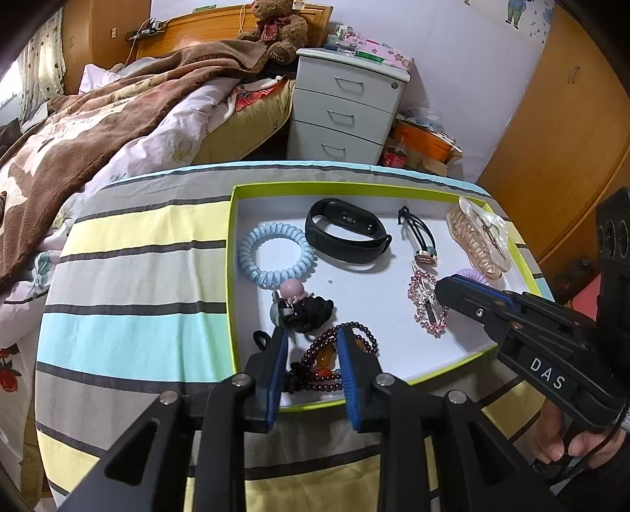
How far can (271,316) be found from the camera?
144 millimetres

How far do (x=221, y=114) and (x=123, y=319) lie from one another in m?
0.641

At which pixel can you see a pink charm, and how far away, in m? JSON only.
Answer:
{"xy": [292, 289], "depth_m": 0.142}

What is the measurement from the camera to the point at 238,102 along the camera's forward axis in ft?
1.961

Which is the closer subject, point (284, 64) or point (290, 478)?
point (290, 478)

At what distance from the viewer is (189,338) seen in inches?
5.18

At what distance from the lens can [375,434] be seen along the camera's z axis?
11.7cm

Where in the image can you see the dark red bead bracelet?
[327, 366]

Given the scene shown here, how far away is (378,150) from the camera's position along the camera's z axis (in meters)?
0.834

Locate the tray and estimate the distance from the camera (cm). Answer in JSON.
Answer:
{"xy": [354, 188], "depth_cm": 19.1}

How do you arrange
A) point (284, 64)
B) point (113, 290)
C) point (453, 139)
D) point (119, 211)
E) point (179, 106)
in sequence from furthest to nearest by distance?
point (453, 139)
point (284, 64)
point (179, 106)
point (119, 211)
point (113, 290)

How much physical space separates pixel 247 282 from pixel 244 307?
0.019m

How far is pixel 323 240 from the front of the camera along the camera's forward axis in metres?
0.162

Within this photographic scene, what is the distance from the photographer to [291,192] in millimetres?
181

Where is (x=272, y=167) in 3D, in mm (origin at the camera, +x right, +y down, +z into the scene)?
(-41, -109, 236)

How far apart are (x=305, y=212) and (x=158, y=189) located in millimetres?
152

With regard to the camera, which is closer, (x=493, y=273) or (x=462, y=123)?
(x=493, y=273)

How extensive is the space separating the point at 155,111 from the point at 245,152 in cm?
33.0

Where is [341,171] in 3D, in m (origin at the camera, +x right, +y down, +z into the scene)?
(0.033, -0.110, 0.250)

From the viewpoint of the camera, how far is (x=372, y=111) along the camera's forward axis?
0.710 m
